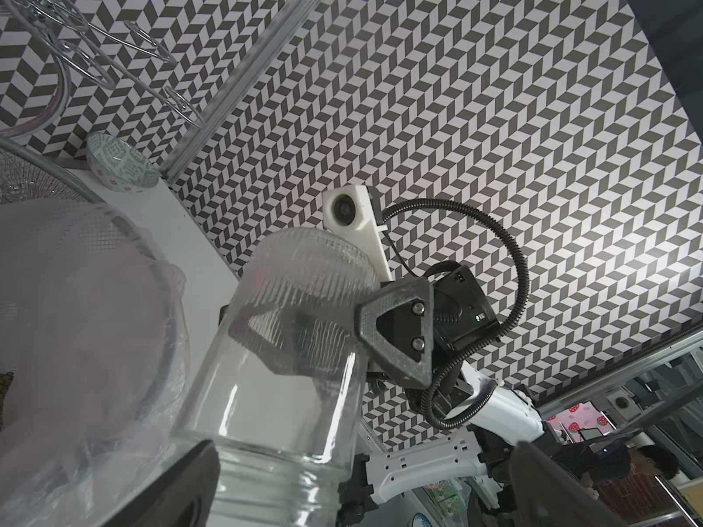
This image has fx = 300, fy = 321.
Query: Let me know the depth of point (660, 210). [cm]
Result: Approximately 58.5 cm.
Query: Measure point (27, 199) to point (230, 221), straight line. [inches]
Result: It's about 22.1 in.
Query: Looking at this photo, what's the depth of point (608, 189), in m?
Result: Its depth is about 0.594 m.
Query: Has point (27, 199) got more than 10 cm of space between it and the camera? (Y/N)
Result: Y.
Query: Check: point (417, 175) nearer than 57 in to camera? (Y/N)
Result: Y.
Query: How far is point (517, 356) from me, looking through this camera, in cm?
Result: 70.7 cm.
